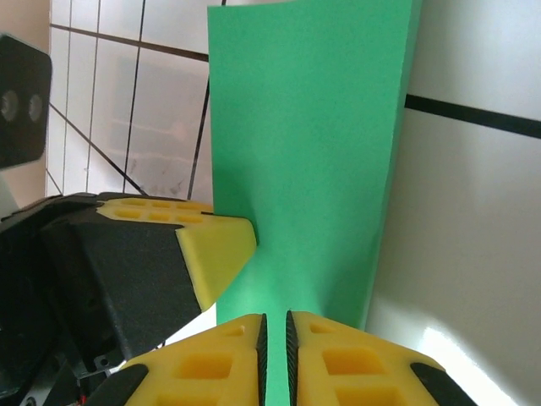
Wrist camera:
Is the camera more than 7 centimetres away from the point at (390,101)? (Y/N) Y
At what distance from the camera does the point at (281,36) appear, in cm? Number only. 10.6
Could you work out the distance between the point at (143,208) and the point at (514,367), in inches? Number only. 5.3
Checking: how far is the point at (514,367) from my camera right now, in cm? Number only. 8.5
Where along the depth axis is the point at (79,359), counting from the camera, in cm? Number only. 12.4
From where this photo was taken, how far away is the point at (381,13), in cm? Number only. 9.2
